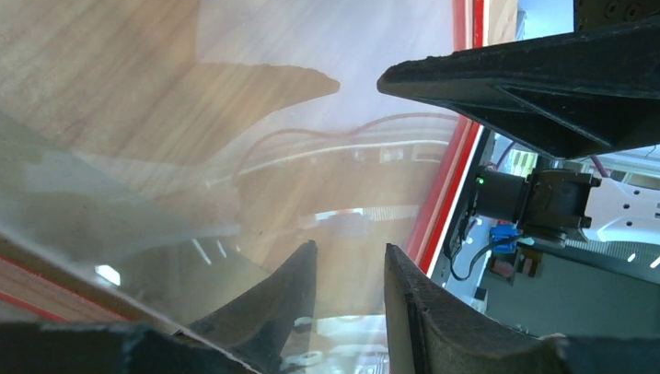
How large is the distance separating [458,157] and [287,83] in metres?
0.27

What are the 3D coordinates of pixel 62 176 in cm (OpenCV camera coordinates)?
(-6.1, -0.2, 9.3)

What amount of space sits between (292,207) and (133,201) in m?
0.08

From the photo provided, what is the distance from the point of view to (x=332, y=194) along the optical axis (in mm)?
208

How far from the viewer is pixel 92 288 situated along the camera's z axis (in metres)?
0.10

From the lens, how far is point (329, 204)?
0.681 feet

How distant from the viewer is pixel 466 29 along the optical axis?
1.070 feet

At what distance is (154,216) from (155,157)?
0.057 feet

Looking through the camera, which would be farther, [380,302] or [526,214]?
[526,214]

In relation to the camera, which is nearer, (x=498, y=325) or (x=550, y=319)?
(x=498, y=325)

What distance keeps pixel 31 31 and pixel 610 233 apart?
496 mm

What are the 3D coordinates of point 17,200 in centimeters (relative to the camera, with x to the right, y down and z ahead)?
(-6.4, 0.3, 8.5)

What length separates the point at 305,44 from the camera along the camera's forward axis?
160 mm

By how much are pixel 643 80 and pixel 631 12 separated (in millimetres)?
55

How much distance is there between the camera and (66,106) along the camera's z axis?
0.09m

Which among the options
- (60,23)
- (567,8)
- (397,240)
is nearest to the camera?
(60,23)

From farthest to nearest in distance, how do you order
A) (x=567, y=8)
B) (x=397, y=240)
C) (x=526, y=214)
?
(x=567, y=8)
(x=526, y=214)
(x=397, y=240)

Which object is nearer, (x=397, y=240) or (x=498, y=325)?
(x=498, y=325)

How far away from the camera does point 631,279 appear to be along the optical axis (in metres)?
3.75

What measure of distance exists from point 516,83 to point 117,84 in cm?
10.5

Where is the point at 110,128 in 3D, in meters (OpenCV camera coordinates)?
(-0.054, -0.014, 0.101)

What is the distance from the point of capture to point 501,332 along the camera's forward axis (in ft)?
0.23

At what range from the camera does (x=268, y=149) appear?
0.509ft
